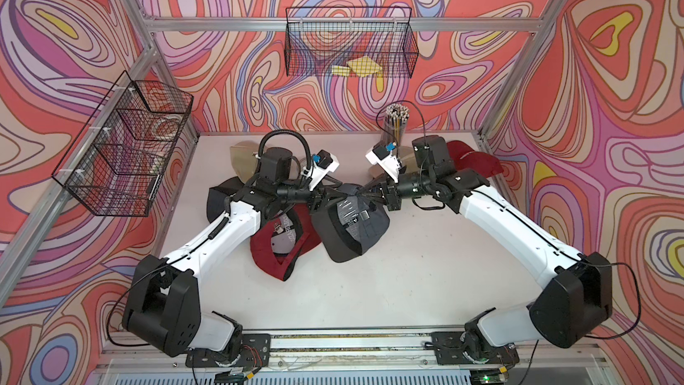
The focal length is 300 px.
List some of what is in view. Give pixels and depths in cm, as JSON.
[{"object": "yellow sticky notes", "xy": [363, 66], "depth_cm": 92.5}]
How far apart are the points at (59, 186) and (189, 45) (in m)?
0.574
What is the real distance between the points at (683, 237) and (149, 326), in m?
0.936
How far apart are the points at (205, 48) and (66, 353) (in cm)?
86.6
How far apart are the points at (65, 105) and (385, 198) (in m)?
0.726
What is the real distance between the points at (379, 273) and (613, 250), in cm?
55.6
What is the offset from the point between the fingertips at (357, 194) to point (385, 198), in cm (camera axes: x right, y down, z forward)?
6.0, 0.5, -3.5
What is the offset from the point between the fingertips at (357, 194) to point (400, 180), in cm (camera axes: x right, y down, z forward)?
8.9, -3.8, -6.0
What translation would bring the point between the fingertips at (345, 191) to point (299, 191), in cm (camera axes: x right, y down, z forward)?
-10.8, -0.7, -7.0
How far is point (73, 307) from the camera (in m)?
0.662
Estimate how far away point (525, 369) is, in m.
0.707
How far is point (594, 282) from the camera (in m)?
0.426
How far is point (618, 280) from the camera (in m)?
0.695
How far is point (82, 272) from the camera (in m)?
0.704
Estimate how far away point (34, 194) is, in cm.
59.5
